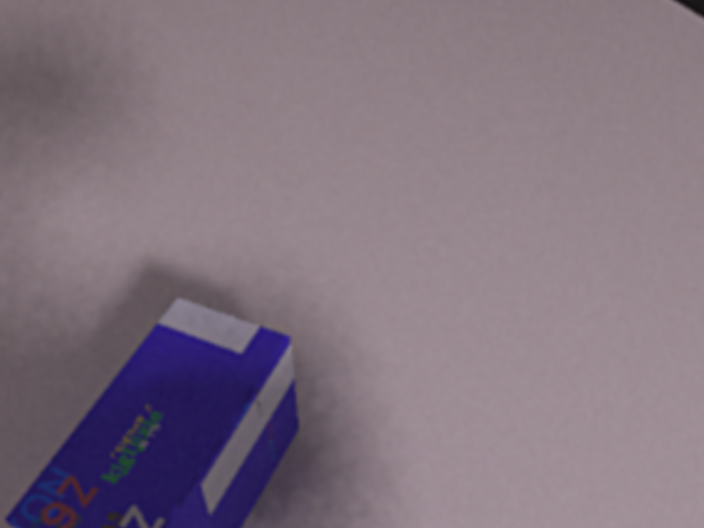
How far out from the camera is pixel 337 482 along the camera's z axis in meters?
0.207

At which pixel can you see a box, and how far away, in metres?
(161,472), 0.164 metres

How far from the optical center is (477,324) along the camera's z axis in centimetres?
24.3

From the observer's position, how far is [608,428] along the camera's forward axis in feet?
0.718

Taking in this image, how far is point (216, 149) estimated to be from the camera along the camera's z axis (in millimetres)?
303
